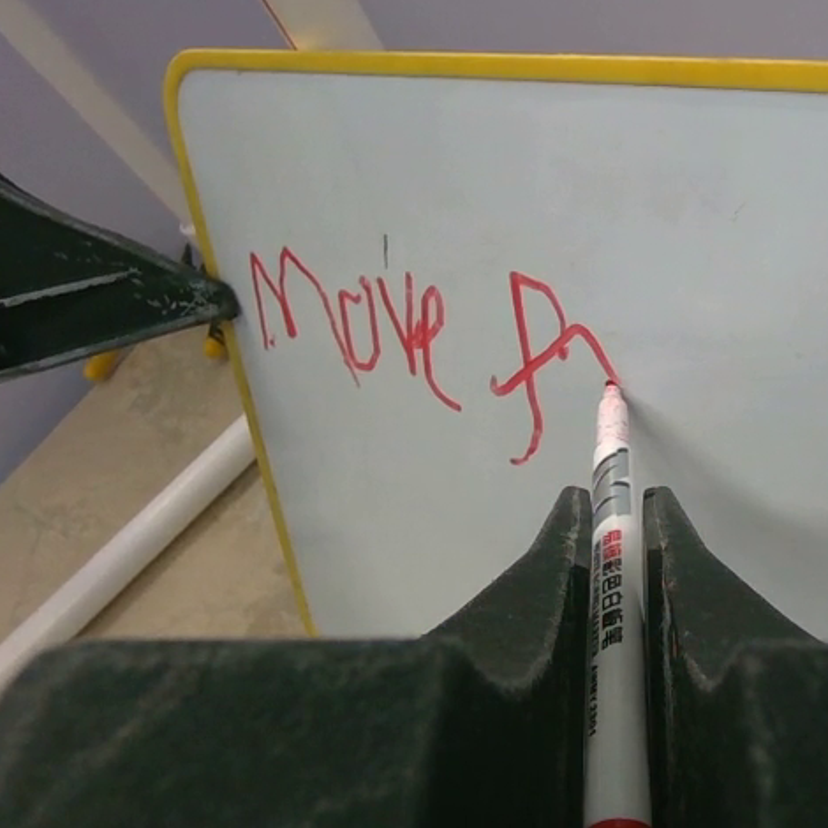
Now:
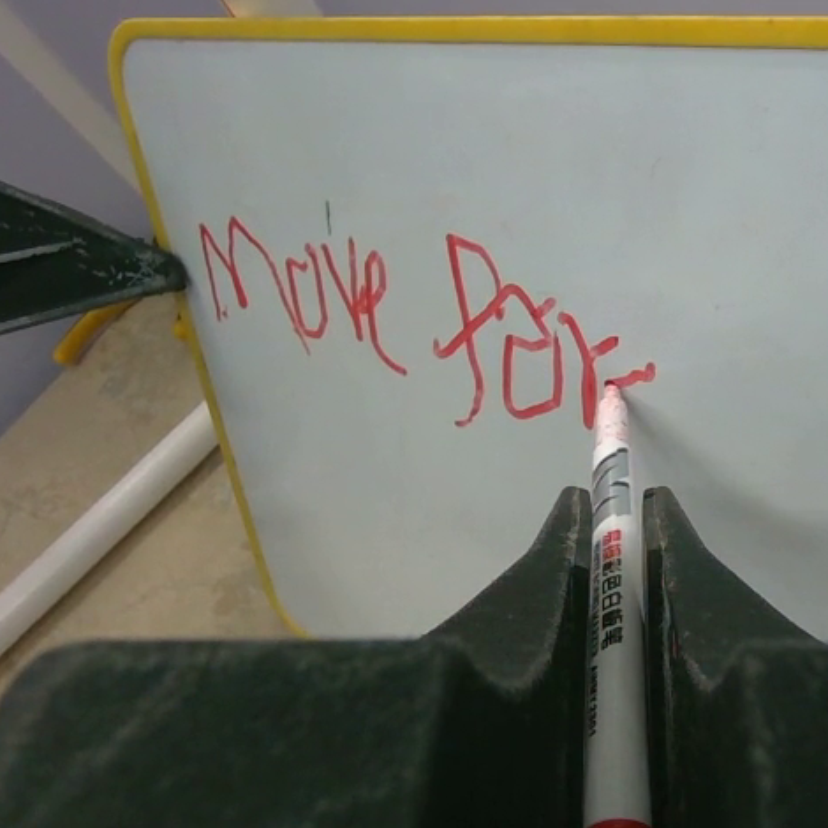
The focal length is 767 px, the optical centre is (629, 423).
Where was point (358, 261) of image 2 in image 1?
[415, 295]
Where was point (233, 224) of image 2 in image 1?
[285, 255]
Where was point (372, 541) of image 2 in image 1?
[416, 574]
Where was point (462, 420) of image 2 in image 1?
[518, 458]
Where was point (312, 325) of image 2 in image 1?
[363, 357]
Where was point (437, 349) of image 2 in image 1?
[495, 387]
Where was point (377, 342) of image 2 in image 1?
[431, 377]
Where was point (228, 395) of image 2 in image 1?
[272, 422]
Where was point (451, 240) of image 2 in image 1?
[515, 278]
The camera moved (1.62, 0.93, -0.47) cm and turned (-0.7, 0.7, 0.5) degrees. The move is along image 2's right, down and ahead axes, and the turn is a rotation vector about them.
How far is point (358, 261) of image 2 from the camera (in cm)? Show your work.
Same point in image 1: (415, 295)
Lens distortion: small
Without the rotation = (415, 295) rotated by (0.7, -0.7, -0.5) degrees = (403, 287)
Parallax in x = 403 - 358 = 45 px
Pixels from centre = 403 - 629 = -226 px
Depth = (focal length · move right - pixels from centre · move ahead) / parallax = (767 · 1.62 - (-226) · (-0.47)) / 45 = (1242.54 - 106.22) / 45 = 1136.32 / 45 = 25.3 cm
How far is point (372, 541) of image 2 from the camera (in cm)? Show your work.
Same point in image 1: (416, 574)
Lens distortion: small
Without the rotation = (416, 574) rotated by (0.7, -0.7, -0.5) degrees = (408, 567)
Parallax in x = 408 - 372 = 36 px
Pixels from centre = 408 - 629 = -221 px
Depth = (focal length · move right - pixels from centre · move ahead) / parallax = (767 · 1.62 - (-221) · (-0.47)) / 36 = (1242.54 - 103.87) / 36 = 1138.67 / 36 = 31.6 cm
